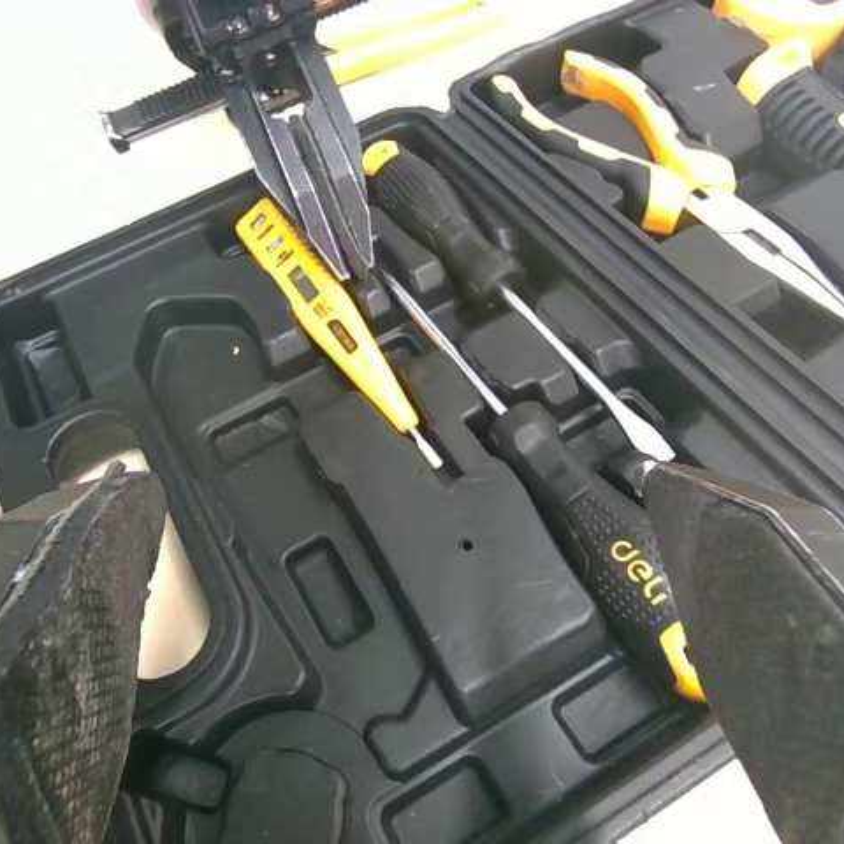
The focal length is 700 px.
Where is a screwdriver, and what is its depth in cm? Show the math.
Pixel: (326, 312)
Endpoints: (326, 351), (364, 323)
Apparent size = sqrt((364 - 326)^2 + (351 - 323)^2) = 47 px
Real size: about 1.5 cm
Depth = focal length * real size / apparent size = 700 * 1.5 / 47 = 22.3 cm
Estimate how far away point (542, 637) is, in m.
0.166
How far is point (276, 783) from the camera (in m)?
0.155
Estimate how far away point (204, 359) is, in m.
0.232
